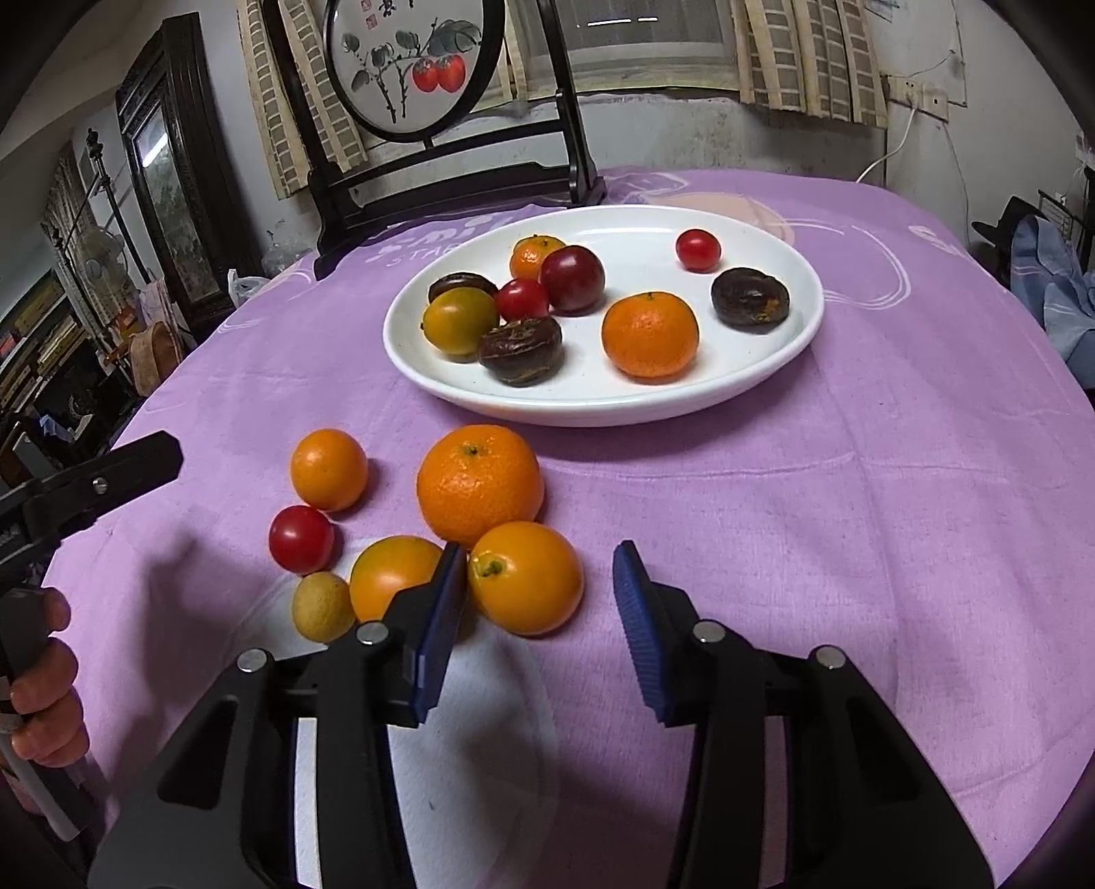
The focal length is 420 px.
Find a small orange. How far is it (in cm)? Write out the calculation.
Position in the image: (525, 578)
Endpoints: (477, 542), (573, 612)
Size in pixels = sqrt((573 - 477)**2 + (612 - 542)**2) = 119 px
Real size ~ 3.4 cm
Depth = focal length * real size / size in pixels = 420 * 3.4 / 119 = 12.0 cm
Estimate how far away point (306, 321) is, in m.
0.345
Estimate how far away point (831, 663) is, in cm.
6.0
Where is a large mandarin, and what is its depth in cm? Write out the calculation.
Position in the image: (481, 483)
Endpoints: (419, 508), (536, 457)
Size in pixels = sqrt((536 - 419)**2 + (508 - 457)**2) = 128 px
Real size ~ 4.4 cm
Depth = focal length * real size / size in pixels = 420 * 4.4 / 128 = 14.4 cm
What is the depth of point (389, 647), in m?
0.073
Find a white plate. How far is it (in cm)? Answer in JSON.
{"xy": [788, 356], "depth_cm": 14.0}
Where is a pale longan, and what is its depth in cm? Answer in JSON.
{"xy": [322, 606], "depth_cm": 12.7}
